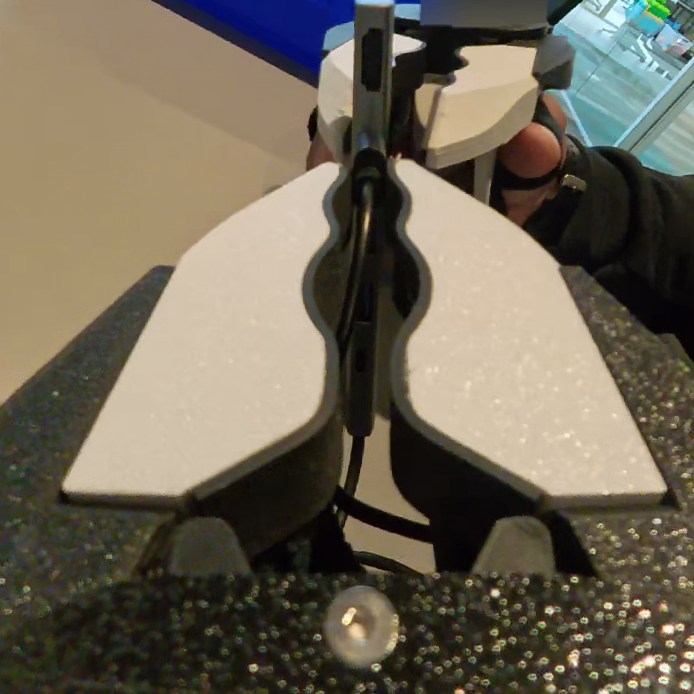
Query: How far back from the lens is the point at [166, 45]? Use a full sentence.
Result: The camera's distance to the point at [166, 45] comes out to 13.6 in.
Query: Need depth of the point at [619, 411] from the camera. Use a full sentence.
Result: The point at [619, 411] sits 3.0 in from the camera.
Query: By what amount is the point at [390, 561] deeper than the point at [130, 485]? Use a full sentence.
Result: Relative to the camera, the point at [390, 561] is deeper than the point at [130, 485] by 5.8 in.
